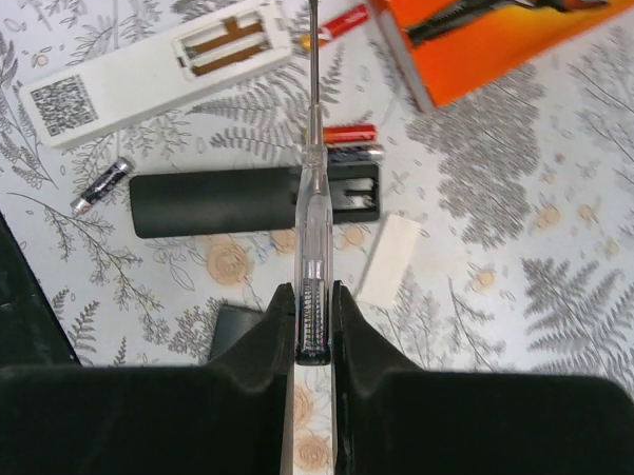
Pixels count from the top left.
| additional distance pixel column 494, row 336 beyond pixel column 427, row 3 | 2.2 inches |
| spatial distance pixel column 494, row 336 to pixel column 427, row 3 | 8.4 inches |
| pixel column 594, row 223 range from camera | 10.8 inches |
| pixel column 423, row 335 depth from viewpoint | 11.0 inches |
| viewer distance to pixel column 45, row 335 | 10.5 inches |
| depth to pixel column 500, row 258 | 10.8 inches |
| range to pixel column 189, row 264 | 10.3 inches |
